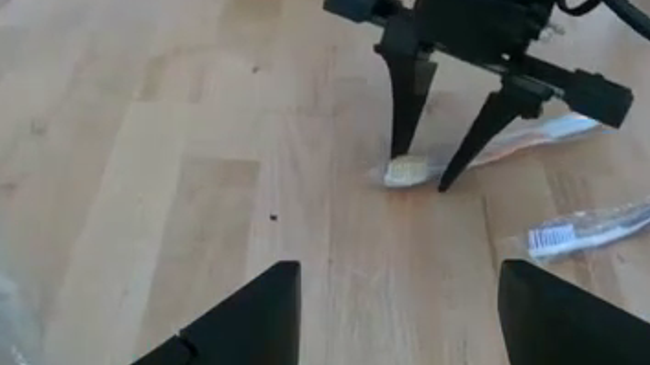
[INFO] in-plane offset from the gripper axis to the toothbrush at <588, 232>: 13 centimetres right / 9 centimetres down
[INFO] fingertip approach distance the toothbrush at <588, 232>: 22 centimetres
